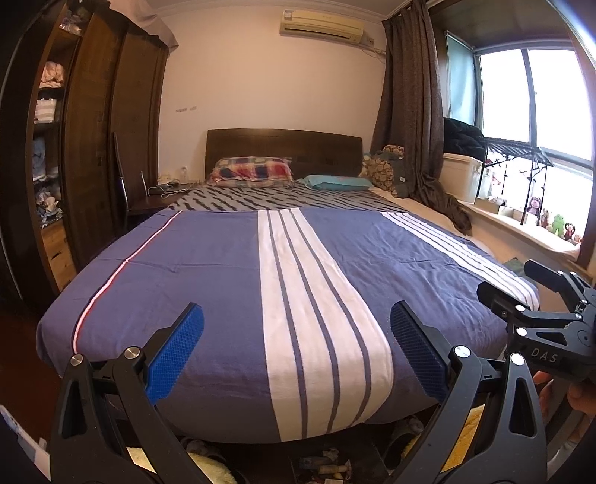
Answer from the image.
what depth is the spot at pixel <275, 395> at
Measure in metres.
Its depth is about 0.280 metres.
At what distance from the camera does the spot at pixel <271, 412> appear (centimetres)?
The camera is 28.2 centimetres from the spot at pixel <271, 412>.
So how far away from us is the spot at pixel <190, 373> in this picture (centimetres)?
The spot at pixel <190, 373> sits about 27.0 centimetres away.
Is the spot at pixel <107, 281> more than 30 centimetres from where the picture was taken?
yes
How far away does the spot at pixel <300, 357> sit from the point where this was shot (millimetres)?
312 millimetres.
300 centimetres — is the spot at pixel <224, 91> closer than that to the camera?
yes
